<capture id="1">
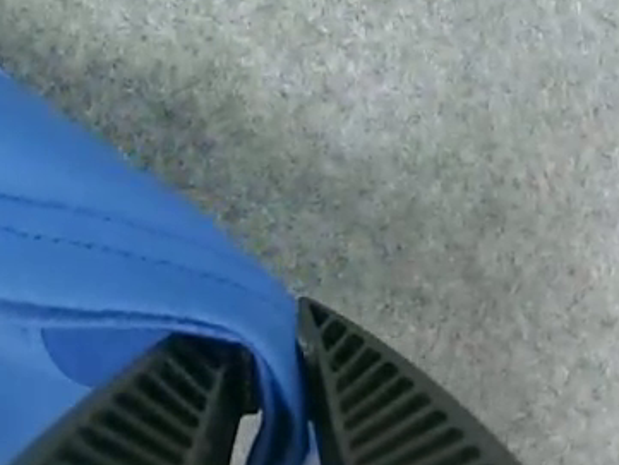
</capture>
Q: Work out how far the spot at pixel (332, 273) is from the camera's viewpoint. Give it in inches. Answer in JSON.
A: {"estimate_in": 12.1}
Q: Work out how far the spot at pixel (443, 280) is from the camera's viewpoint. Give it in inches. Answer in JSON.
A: {"estimate_in": 12.9}
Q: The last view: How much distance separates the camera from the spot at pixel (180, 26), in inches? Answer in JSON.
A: {"estimate_in": 11.2}
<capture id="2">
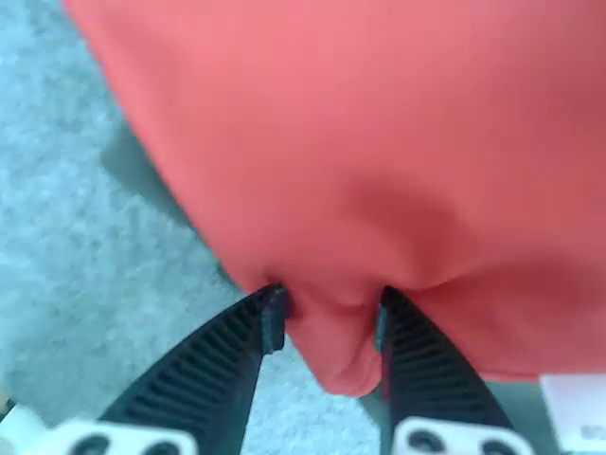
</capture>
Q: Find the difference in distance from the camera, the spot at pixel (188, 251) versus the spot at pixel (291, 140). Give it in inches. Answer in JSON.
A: {"estimate_in": 1.2}
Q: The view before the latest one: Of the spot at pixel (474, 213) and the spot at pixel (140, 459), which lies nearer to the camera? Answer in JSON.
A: {"estimate": "spot at pixel (140, 459)"}
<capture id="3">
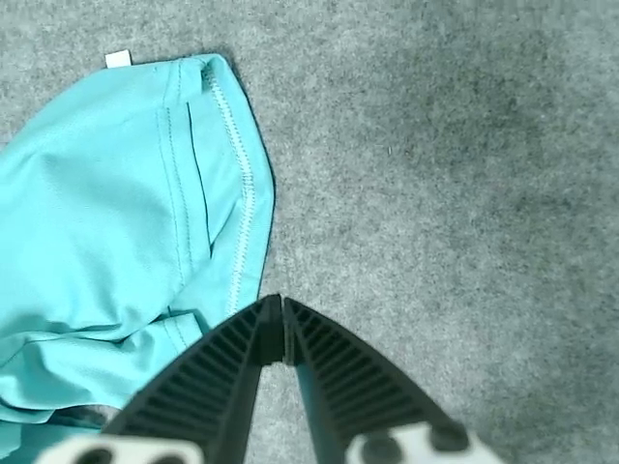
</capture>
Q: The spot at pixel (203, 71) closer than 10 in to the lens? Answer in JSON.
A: {"estimate": true}
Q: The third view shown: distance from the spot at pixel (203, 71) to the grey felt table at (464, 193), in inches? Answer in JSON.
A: {"estimate_in": 5.3}
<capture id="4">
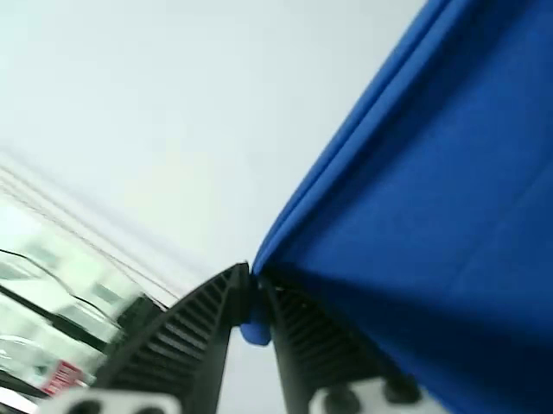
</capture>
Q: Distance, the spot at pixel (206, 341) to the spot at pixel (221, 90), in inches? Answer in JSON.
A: {"estimate_in": 9.9}
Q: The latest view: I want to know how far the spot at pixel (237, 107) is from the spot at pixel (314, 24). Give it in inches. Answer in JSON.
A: {"estimate_in": 3.4}
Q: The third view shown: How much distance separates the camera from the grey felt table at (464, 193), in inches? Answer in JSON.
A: {"estimate_in": 8.4}
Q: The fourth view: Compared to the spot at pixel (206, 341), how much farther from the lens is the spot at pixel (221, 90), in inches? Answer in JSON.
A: {"estimate_in": 8.5}
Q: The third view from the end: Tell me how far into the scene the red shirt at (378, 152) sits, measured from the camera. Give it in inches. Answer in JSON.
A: {"estimate_in": 5.0}
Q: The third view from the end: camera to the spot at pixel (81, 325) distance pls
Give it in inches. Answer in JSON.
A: {"estimate_in": 7.0}
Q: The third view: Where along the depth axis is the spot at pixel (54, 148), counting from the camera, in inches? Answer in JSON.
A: {"estimate_in": 8.0}
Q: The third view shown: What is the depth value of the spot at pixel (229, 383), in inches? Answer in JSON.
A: {"estimate_in": 3.7}
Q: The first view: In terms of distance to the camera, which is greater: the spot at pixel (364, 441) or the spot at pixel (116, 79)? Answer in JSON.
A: {"estimate": "spot at pixel (116, 79)"}
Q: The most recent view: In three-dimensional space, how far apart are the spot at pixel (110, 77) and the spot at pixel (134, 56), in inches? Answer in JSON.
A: {"estimate_in": 1.4}
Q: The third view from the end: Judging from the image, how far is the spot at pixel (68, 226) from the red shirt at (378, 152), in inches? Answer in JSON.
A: {"estimate_in": 4.5}
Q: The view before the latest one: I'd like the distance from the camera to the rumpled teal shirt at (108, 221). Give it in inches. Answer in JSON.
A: {"estimate_in": 8.1}
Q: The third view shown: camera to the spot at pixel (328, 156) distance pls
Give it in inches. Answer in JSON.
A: {"estimate_in": 8.3}
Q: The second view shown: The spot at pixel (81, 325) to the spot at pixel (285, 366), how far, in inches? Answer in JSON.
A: {"estimate_in": 3.4}
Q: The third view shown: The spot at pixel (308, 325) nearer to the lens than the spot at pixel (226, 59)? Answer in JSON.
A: {"estimate": true}
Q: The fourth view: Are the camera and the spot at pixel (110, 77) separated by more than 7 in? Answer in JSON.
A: {"estimate": true}
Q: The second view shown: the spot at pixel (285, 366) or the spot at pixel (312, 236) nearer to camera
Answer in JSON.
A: {"estimate": "spot at pixel (312, 236)"}
